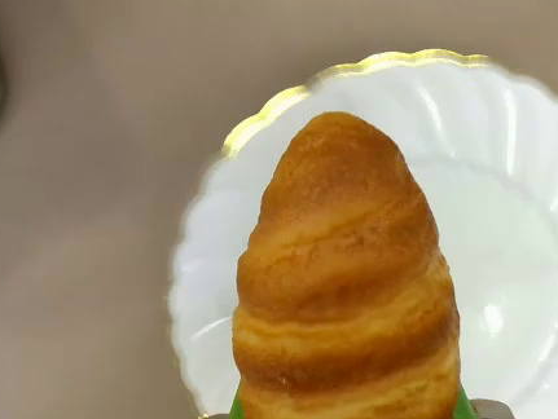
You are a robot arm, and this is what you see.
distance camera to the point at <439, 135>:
17.4 centimetres
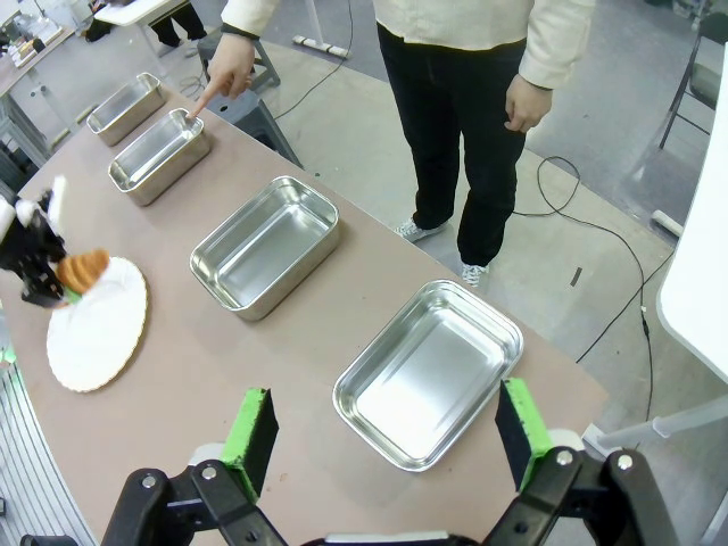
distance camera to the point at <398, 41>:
72.4 centimetres
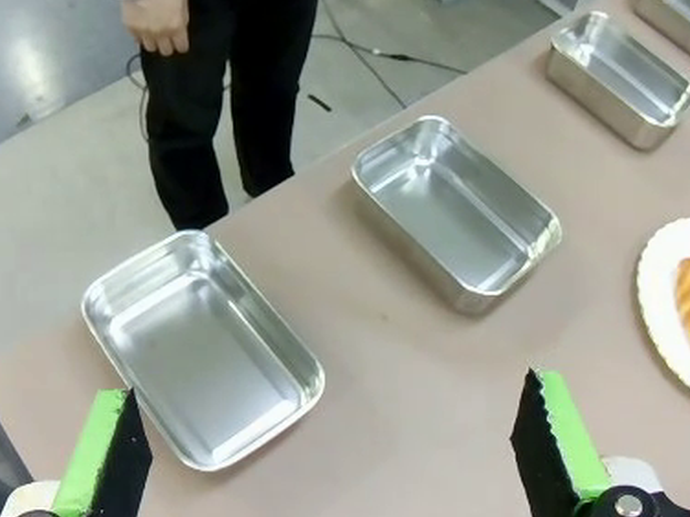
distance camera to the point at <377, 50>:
210.0 centimetres
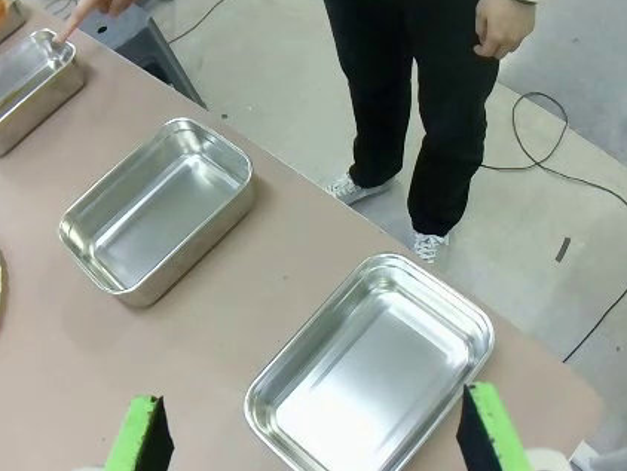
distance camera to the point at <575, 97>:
173.1 centimetres
